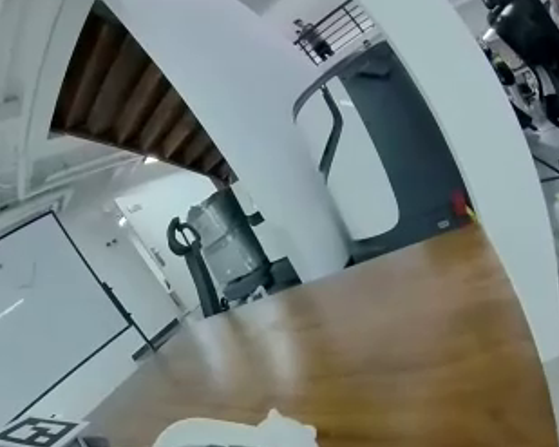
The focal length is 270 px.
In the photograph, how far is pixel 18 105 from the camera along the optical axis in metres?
1.676

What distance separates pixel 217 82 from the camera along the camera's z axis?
1506 millimetres

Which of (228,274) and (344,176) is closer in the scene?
(344,176)

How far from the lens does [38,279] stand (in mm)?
980

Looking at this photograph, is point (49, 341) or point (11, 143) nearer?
point (49, 341)

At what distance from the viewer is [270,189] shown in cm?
144.2

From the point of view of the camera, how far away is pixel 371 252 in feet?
5.001

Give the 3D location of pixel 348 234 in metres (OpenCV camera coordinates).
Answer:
(0.437, 0.059, 1.785)

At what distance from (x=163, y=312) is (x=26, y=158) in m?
2.538

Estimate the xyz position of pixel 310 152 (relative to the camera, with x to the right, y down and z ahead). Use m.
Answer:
(0.174, -0.395, 1.606)

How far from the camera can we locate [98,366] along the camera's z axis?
2465mm

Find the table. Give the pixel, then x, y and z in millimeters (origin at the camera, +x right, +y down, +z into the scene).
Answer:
(407,337), at (157, 124, 297)

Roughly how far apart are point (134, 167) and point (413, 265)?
435.2 cm

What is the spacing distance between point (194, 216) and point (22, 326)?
6.490 feet

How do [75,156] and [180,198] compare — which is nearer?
[75,156]

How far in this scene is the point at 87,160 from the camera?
285.2 centimetres

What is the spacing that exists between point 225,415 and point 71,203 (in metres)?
3.953

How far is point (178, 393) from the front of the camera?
43.8cm
